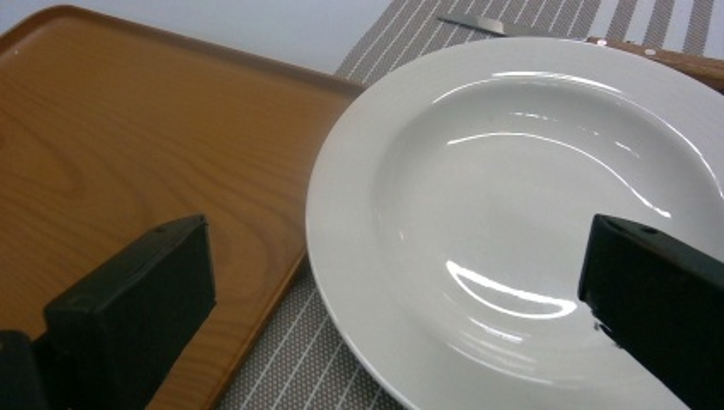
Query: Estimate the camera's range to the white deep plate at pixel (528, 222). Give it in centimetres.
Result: 18.3 cm
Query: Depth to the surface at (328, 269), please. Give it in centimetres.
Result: 15.8 cm
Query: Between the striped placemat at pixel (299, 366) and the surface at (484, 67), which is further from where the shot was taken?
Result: the surface at (484, 67)
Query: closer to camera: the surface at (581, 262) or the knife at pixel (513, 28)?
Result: the surface at (581, 262)
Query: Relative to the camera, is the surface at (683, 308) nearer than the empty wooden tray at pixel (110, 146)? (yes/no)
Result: yes
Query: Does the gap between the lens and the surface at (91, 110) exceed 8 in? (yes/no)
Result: yes
